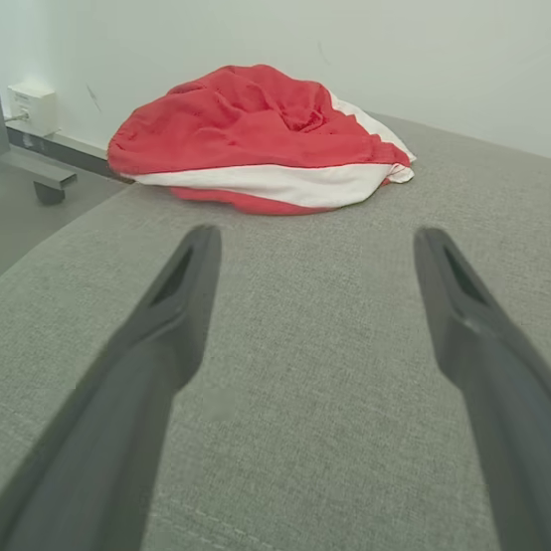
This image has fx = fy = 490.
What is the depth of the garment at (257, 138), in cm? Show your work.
Real span ~ 24.6 cm
Edges: (133, 112), (413, 172)
Span in pixels = sqrt((413 - 133)**2 + (172 - 112)**2) = 286 px
Depth = focal length * real span / span in pixels = 490 * 24.6 / 286 = 42.1 cm
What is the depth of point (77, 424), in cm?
6.2
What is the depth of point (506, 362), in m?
0.070
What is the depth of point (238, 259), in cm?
31.0
